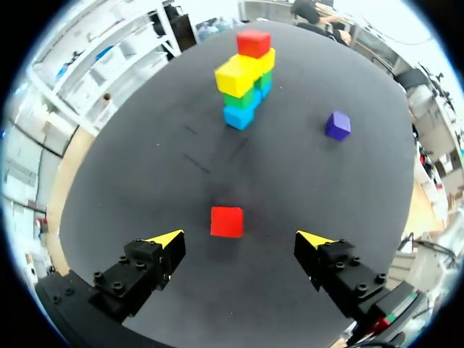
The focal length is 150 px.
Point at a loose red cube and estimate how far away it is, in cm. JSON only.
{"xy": [227, 221], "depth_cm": 14.8}
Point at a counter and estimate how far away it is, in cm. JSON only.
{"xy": [145, 188], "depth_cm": 19.9}
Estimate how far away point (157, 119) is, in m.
0.238
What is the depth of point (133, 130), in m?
0.240
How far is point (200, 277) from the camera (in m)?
0.158
